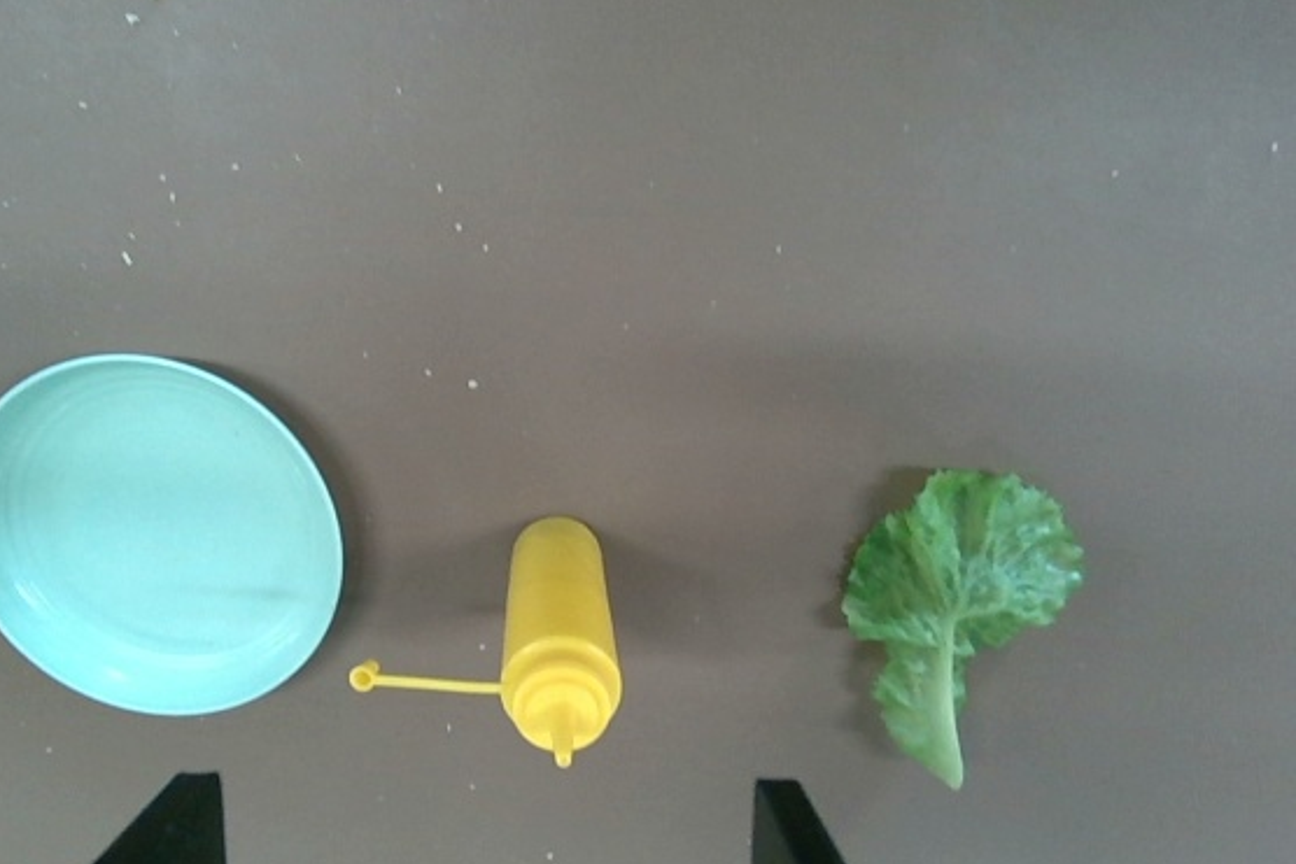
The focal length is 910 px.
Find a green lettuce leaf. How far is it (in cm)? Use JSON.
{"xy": [973, 567], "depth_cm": 46.2}
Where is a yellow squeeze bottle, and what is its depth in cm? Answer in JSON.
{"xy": [558, 688], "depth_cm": 33.9}
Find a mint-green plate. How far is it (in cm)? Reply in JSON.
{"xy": [148, 536], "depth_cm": 47.9}
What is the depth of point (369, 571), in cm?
48.7
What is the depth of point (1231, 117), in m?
0.411
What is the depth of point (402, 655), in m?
0.503
